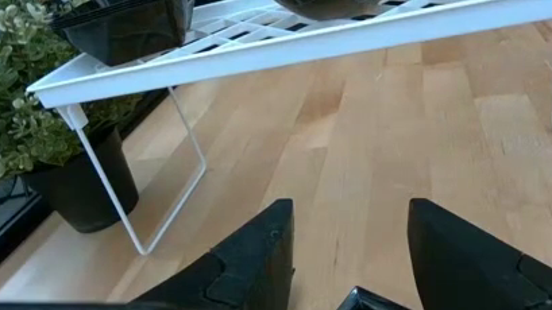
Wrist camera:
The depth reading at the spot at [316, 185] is 14.9 inches.
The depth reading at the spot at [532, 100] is 15.3 inches.
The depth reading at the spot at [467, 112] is 15.9 inches.
